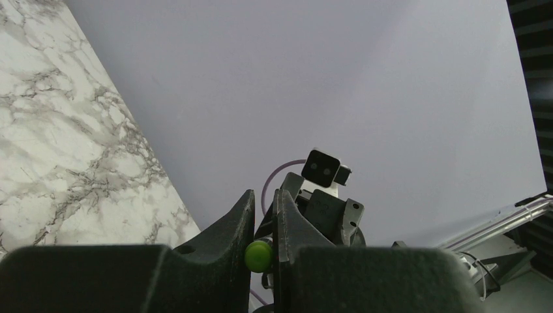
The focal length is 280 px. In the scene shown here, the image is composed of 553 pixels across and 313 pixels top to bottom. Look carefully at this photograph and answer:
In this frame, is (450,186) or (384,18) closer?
(384,18)

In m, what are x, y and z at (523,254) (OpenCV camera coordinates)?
(0.618, 0.239, 0.707)

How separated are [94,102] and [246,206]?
20.91 inches

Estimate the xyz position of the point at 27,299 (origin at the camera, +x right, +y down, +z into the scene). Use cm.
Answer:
(-2.8, 1.5, 3.1)

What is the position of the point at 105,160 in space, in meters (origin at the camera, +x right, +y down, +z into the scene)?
(-0.288, 0.000, 0.466)

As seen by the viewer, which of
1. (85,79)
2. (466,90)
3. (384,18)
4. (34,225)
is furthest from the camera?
(466,90)

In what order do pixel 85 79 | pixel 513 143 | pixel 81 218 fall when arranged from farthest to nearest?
pixel 513 143 → pixel 85 79 → pixel 81 218

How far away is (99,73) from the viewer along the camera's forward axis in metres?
0.588

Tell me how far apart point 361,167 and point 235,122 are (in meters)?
0.361

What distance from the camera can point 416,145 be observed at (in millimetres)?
774

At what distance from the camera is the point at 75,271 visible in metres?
0.033

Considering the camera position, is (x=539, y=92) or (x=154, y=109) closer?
(x=154, y=109)

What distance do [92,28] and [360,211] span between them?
0.697 m

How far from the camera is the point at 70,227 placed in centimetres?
33.5

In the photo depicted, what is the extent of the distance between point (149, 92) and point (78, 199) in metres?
0.381

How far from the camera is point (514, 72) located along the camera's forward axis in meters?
0.751

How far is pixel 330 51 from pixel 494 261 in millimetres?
689

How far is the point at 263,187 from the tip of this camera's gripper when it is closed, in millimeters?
614

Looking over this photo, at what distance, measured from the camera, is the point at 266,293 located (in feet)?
2.709

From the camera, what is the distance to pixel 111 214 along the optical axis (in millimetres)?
417

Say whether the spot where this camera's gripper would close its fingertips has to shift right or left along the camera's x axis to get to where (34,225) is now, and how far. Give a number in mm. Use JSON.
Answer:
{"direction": "left", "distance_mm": 248}

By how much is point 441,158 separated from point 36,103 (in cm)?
88.9

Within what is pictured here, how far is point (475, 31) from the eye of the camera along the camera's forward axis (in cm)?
71.4

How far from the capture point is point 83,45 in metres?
0.578

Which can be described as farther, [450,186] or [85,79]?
[450,186]

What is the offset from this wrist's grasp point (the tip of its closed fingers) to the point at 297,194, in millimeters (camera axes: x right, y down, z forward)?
(28, 20, 168)

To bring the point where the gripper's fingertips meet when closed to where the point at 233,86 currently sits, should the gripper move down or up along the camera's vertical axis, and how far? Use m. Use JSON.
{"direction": "up", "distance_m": 0.199}
